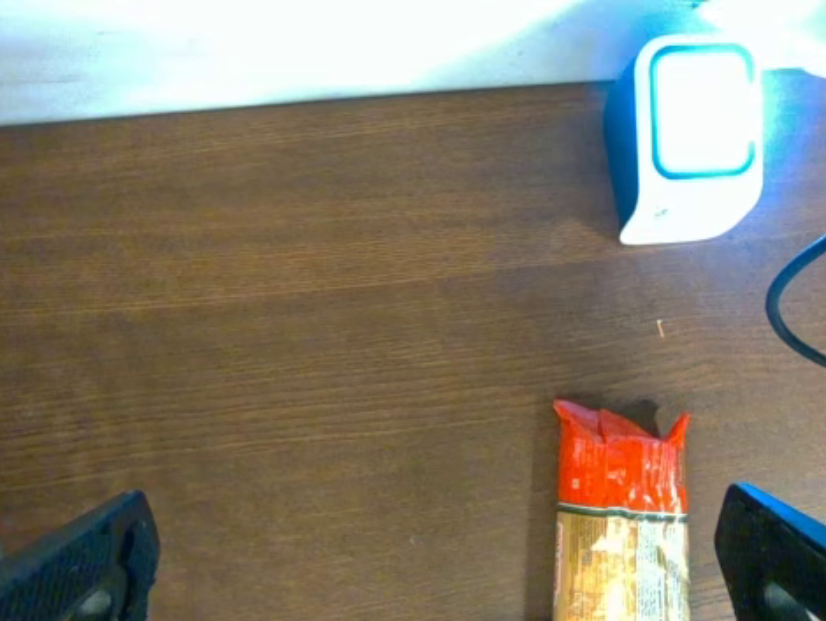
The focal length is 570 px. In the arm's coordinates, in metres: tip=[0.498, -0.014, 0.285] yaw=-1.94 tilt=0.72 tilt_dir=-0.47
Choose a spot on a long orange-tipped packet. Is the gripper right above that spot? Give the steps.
Long orange-tipped packet: at (621, 586)
Going straight down, the gripper lands at: (401, 481)
Error right in the picture ≈ 0.135 m
Error up in the picture ≈ -0.060 m
Picture right, in the arm's axes = (cos(yaw), sin(yaw)) = (cos(-1.94), sin(-1.94)) = (-0.361, -0.933)
Picture up, in the arm's axes = (-sin(yaw), cos(yaw)) = (0.933, -0.361)
Move = error right * picture right + error up * picture up = 0.135 * (-0.361, -0.933) + (-0.060) * (0.933, -0.361) = (-0.105, -0.104) m
New position = tip + move = (0.498, -0.014) + (-0.105, -0.104) = (0.393, -0.118) m
Distance to move = sqrt((-0.105)^2 + (-0.104)^2) = 0.148 m
Lined up (within 0.02 m)? 0.148 >= 0.02, so no
